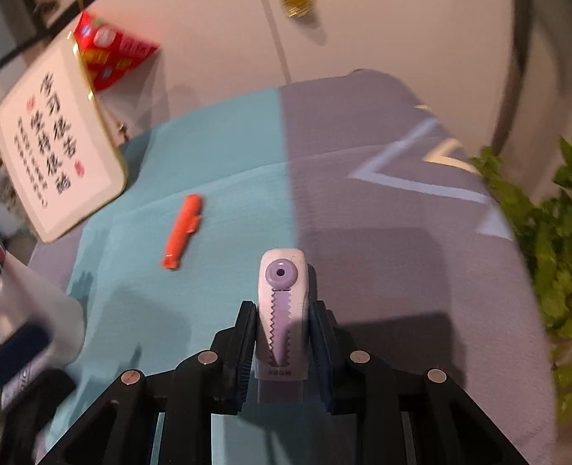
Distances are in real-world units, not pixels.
Distance (the spot at column 262, row 327, the spot at column 274, row 320) - 0.7cm
the spot at column 274, row 320 depth estimate - 11.1cm
measured distance the spot at column 235, row 131 to the spot at column 454, row 149 - 22.3cm
